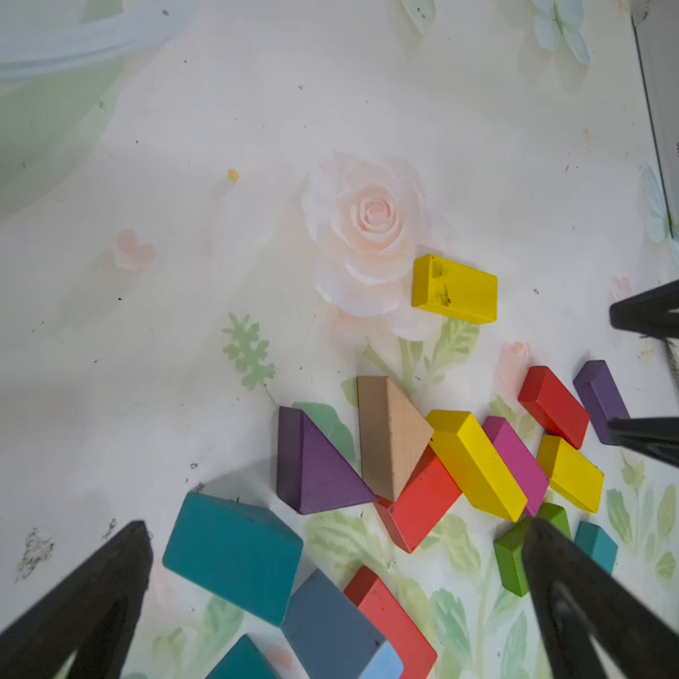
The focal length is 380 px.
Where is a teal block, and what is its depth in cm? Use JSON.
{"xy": [235, 550], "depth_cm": 15.4}
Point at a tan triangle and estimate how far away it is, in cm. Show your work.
Pixel: (396, 432)
Endpoints: (360, 439), (431, 436)
Apparent size = √((431 − 360)² + (439 − 436)²) = 71 px
Actual size ≈ 3.7 cm
Distance = focal length × actual size ÷ apparent size = 380 × 3.7 ÷ 71 = 19.8 cm
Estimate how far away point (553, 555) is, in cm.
8.4
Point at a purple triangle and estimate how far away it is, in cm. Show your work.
Pixel: (321, 484)
Endpoints: (278, 495), (335, 447)
Apparent size = √((335 − 278)² + (495 − 447)²) = 75 px
Actual size ≈ 3.6 cm
Distance = focal length × actual size ÷ apparent size = 380 × 3.6 ÷ 75 = 18.2 cm
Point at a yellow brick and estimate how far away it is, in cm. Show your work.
Pixel: (453, 288)
Endpoints: (449, 316), (462, 265)
Apparent size = √((462 − 449)² + (316 − 265)²) = 53 px
Actual size ≈ 3.3 cm
Distance = focal length × actual size ÷ apparent size = 380 × 3.3 ÷ 53 = 23.7 cm
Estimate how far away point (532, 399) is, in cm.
27.2
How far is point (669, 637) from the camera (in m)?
0.06
